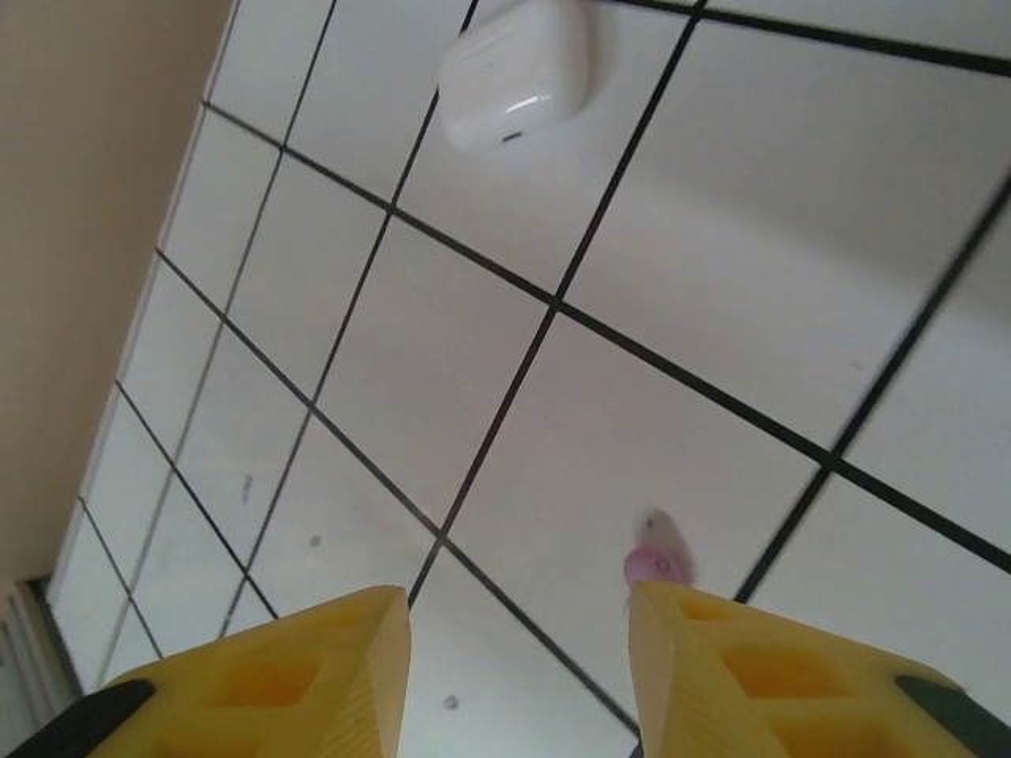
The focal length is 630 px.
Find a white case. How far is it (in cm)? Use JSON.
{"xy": [514, 71], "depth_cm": 21.2}
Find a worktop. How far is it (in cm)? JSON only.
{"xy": [632, 237], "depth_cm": 20.1}
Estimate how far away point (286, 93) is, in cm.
33.0
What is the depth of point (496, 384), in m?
0.230
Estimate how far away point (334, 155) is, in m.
0.301
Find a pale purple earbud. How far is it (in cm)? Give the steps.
Location: (651, 559)
Opposite edges: (630, 552), (688, 545)
Size in the image = sqrt((688 - 630)**2 + (552 - 545)**2) = 58 px
Actual size ~ 1.7 cm
Distance from the camera = focal length * actual size / size in the image = 630 * 1.7 / 58 = 18.5 cm
